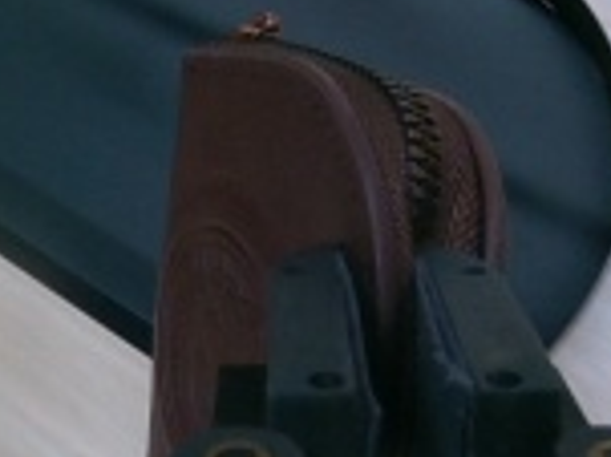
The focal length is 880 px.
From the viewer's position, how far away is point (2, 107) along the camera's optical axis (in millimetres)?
313

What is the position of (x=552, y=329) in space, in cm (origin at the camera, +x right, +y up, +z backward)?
(7.0, -2.9, -25.1)

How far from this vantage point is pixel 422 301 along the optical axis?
98mm

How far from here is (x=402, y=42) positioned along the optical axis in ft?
0.896

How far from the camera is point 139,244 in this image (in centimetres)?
29.0

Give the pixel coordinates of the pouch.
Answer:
(293, 208)

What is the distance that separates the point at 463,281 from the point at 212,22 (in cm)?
21.1

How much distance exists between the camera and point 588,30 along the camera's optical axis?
0.826ft

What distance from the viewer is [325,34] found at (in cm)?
28.1

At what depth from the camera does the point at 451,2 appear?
0.887 feet

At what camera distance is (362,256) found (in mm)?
115

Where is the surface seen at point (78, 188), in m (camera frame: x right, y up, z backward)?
(-0.077, 0.014, -0.299)
